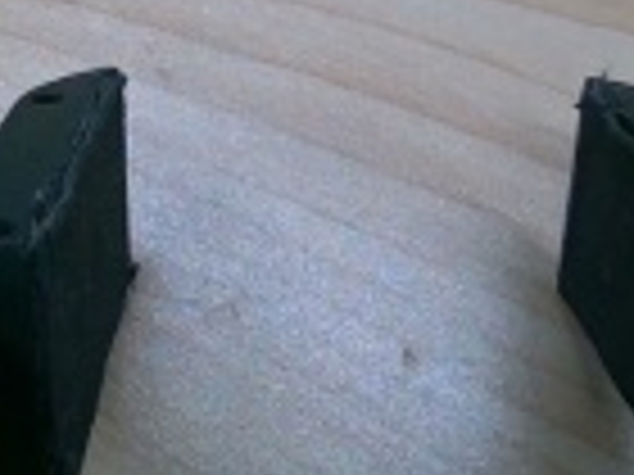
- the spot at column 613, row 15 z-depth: 13cm
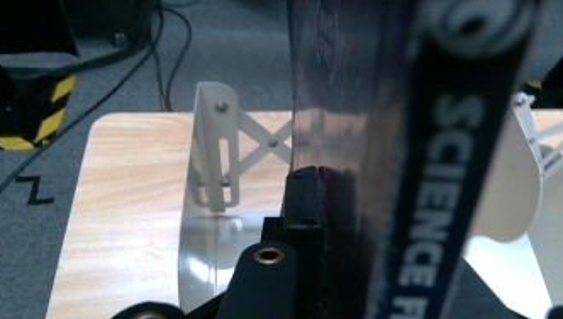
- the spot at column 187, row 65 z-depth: 141cm
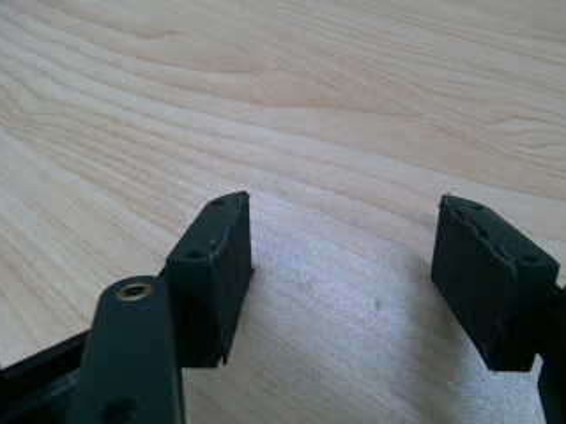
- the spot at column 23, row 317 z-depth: 10cm
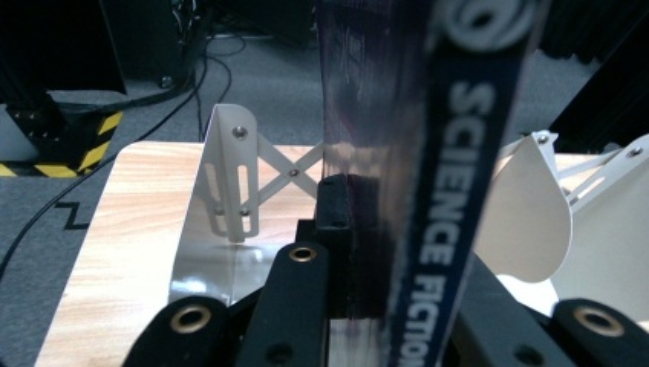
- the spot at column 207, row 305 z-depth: 6cm
